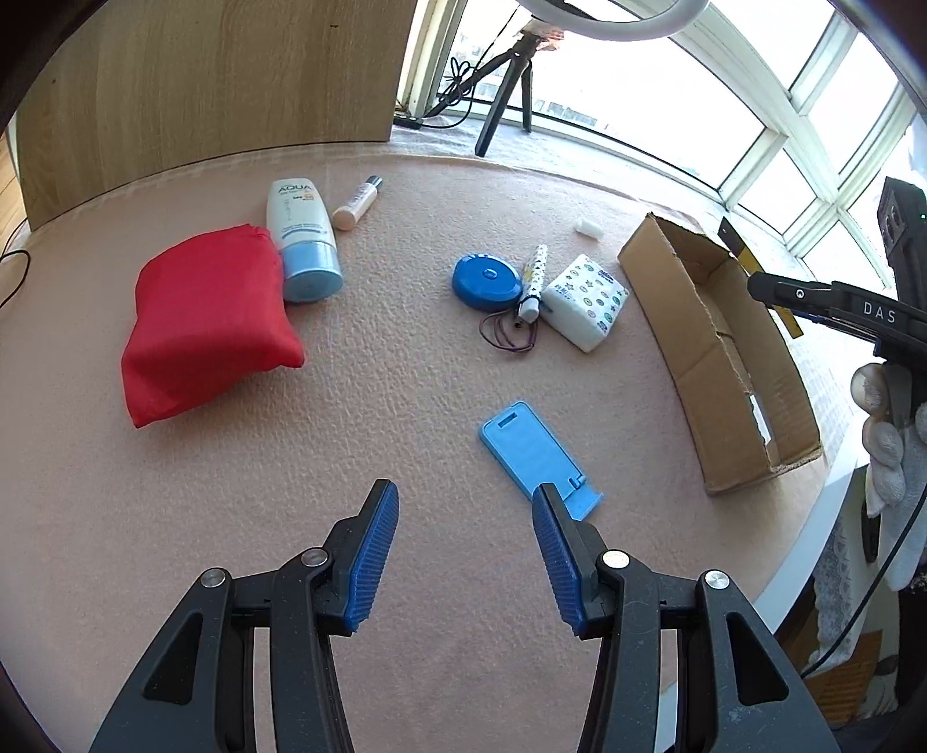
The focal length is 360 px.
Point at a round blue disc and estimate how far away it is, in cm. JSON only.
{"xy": [484, 281], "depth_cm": 24.2}
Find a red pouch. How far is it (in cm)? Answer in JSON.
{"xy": [214, 322], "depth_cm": 13.7}
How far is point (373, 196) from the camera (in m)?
0.266
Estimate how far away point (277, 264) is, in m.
0.174
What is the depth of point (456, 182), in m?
0.325
